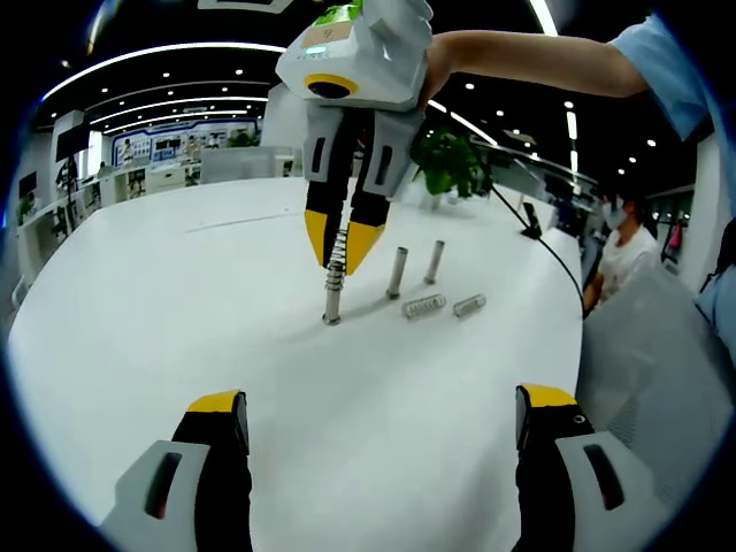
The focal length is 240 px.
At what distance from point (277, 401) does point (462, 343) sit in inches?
6.97

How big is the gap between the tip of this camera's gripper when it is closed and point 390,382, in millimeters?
63

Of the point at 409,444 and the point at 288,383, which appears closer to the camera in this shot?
the point at 409,444

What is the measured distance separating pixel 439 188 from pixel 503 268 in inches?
14.67

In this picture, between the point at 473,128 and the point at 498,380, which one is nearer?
the point at 498,380

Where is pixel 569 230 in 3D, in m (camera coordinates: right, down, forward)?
(3.970, -1.003, 3.876)

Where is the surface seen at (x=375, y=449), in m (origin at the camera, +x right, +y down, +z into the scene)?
(-0.002, 0.105, 0.124)

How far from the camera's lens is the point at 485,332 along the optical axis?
0.817 ft

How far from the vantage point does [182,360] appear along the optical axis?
14.1 centimetres

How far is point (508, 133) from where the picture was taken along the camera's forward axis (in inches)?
177.00

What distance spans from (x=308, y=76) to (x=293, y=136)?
579.6 centimetres

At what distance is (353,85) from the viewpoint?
8.9 cm

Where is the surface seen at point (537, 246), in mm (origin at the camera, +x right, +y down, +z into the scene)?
(542, -110, 705)

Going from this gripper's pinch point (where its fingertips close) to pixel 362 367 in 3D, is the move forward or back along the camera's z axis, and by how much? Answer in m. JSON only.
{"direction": "forward", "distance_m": 0.069}

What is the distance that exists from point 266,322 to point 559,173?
6.570m

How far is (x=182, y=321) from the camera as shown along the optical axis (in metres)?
0.175

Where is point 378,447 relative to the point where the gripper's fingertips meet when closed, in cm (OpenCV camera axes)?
(-0.4, 4.6, 0.9)

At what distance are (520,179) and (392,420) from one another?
6147mm

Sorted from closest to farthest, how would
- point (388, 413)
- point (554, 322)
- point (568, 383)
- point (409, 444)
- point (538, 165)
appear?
point (409, 444)
point (388, 413)
point (568, 383)
point (554, 322)
point (538, 165)

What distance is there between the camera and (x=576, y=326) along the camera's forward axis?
0.946 feet

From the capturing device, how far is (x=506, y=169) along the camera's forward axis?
4778 mm

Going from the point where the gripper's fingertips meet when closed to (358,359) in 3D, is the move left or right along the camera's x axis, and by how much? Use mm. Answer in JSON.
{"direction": "left", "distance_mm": 21}

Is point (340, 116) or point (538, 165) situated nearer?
point (340, 116)

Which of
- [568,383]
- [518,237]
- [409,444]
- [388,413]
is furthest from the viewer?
[518,237]

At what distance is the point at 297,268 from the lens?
0.304 m

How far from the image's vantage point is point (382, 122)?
0.438ft

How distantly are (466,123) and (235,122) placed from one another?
19.009 ft
